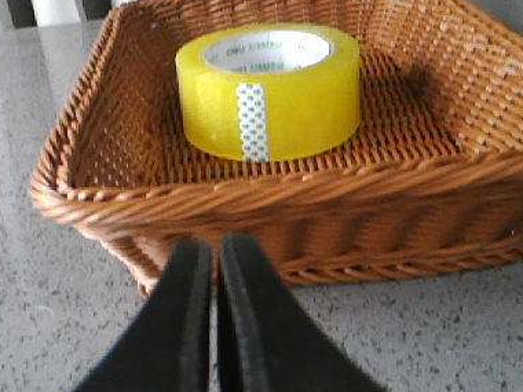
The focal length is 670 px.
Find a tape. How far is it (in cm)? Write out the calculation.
Pixel: (269, 90)
Edge pixels: (179, 99), (360, 85)
Size in the image = √((360 − 179)² + (99 − 85)²) = 182 px
Real size ≈ 10.8 cm
Depth = focal length × real size ÷ size in the image = 670 × 10.8 ÷ 182 = 39.8 cm
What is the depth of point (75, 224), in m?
0.25
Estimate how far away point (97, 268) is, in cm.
32.9
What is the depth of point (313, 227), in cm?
26.7
